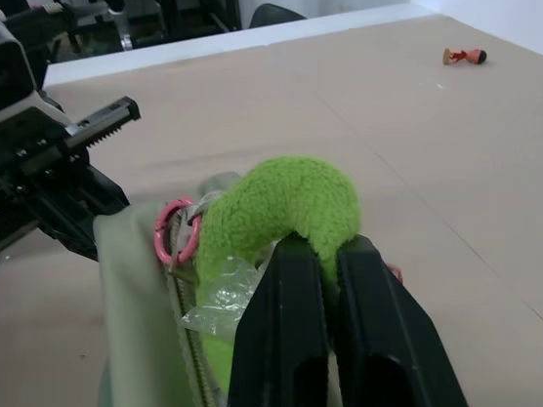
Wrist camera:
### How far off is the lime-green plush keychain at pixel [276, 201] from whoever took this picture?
approximately 8.9 cm

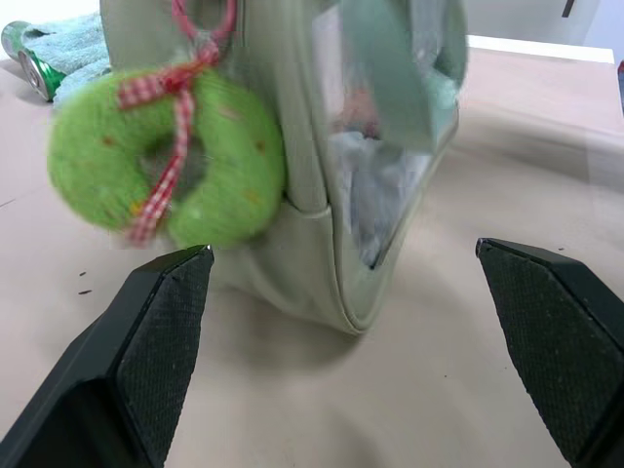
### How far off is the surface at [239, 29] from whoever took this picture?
approximately 10.7 cm

